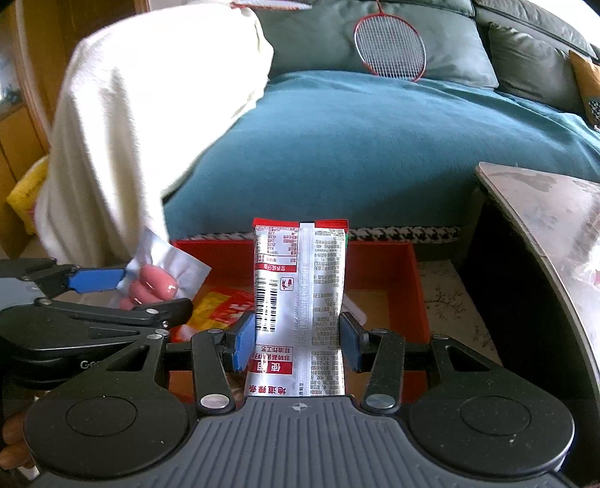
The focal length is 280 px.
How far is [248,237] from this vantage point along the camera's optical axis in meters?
0.315

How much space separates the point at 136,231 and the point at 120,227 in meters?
0.022

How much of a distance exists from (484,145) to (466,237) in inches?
4.69

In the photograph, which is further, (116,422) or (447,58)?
(447,58)

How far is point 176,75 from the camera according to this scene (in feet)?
0.864

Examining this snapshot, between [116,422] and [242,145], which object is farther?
[242,145]

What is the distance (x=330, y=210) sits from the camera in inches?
11.50

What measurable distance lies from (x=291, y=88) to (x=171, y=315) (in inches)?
21.62

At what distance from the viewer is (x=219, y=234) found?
12.57 inches

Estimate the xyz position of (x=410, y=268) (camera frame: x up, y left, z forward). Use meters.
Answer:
(-0.014, -0.111, 0.267)

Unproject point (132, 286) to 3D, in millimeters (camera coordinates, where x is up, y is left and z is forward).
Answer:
(-25, 124, 182)

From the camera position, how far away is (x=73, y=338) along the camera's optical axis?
82mm

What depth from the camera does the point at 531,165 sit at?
0.841 feet

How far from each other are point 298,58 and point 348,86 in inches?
8.51

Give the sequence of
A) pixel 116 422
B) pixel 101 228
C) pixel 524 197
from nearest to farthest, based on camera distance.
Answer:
pixel 116 422 < pixel 524 197 < pixel 101 228

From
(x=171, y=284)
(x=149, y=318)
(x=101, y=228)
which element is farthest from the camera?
(x=101, y=228)

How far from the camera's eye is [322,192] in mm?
285

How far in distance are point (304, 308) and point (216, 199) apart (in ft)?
0.660

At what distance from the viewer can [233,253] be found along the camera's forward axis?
32.3 cm

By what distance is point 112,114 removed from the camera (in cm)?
22.4

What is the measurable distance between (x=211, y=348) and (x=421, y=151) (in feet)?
0.946

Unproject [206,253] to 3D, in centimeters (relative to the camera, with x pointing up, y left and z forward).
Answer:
(0.1, 11.3, 32.9)

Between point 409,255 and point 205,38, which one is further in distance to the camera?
point 205,38
